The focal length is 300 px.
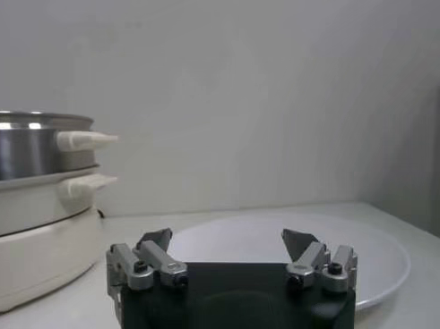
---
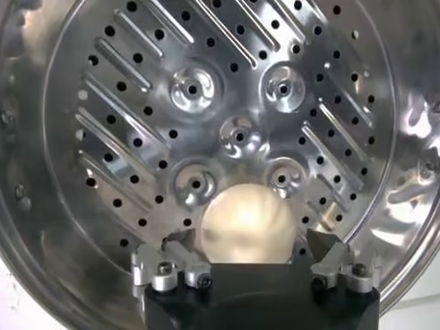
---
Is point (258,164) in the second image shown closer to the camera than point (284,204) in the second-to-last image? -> Yes.
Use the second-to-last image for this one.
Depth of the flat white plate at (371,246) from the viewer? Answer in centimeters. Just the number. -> 38.4
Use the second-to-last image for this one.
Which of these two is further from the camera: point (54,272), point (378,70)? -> point (378,70)
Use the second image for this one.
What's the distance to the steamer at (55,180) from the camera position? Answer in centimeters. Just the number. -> 21.3
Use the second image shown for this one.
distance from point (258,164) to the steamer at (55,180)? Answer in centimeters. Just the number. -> 15.0
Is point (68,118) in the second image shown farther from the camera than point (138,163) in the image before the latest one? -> No.
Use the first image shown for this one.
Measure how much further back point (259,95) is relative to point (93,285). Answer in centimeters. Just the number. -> 32.3
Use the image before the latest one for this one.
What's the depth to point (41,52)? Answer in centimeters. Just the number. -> 71.7
